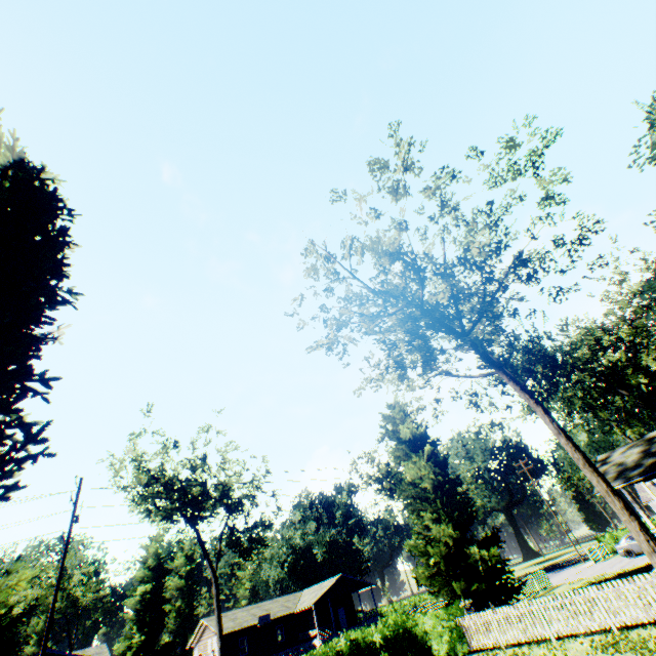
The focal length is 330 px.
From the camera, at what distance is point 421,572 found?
24.3m

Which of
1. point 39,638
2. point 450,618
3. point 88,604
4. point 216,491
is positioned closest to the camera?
point 450,618

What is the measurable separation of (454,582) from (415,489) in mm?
5985

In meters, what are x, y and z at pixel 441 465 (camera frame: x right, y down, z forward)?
(9.09, 11.07, 26.33)

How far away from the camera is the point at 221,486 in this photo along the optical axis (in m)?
33.2

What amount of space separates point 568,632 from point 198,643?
165 ft

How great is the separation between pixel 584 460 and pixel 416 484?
13.5 meters

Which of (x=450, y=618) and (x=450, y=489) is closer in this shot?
(x=450, y=618)

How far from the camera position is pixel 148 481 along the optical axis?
3216 centimetres

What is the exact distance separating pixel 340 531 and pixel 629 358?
55.7 meters

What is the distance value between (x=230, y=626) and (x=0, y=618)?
154 feet

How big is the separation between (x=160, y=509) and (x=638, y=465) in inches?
1554

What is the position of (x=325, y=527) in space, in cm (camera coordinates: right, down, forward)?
(-51, 3993, 6569)

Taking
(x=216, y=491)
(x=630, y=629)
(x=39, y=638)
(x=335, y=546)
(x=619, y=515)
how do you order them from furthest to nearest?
(x=39, y=638)
(x=335, y=546)
(x=216, y=491)
(x=619, y=515)
(x=630, y=629)

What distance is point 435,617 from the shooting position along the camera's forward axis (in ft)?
56.7

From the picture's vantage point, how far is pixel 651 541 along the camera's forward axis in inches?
506

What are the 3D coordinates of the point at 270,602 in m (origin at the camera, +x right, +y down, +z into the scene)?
(-8.33, 39.45, 47.19)

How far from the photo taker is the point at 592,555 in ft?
115

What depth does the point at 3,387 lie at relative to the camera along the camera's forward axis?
7766 mm

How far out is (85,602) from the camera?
241 feet

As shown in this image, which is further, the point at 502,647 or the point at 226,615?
the point at 226,615

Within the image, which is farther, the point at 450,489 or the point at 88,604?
the point at 88,604

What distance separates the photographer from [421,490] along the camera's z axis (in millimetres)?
25656
